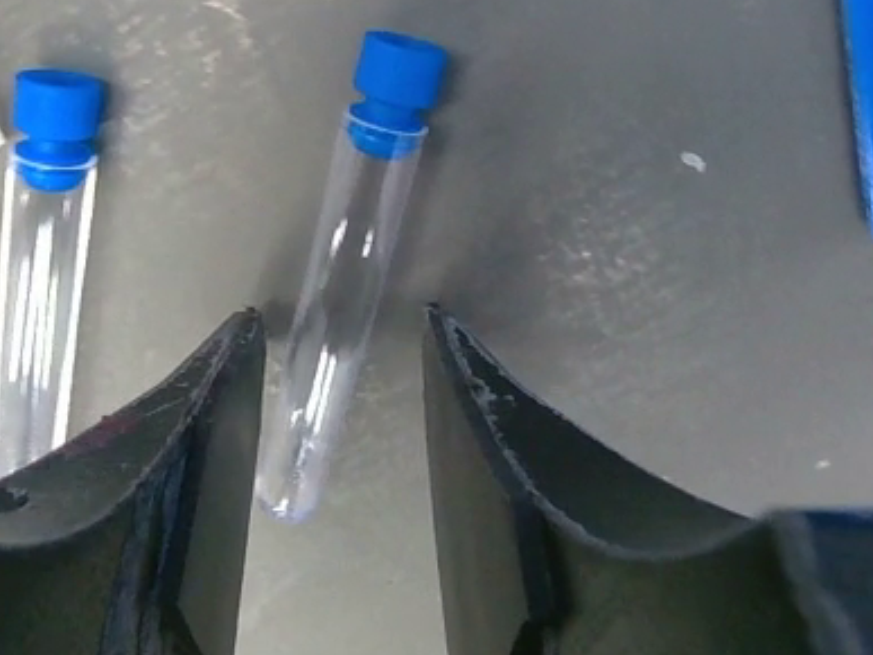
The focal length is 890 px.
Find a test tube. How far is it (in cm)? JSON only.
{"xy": [398, 68], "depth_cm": 13.0}
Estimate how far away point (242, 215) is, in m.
0.147
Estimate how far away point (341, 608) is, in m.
0.175
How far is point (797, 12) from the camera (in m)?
0.131
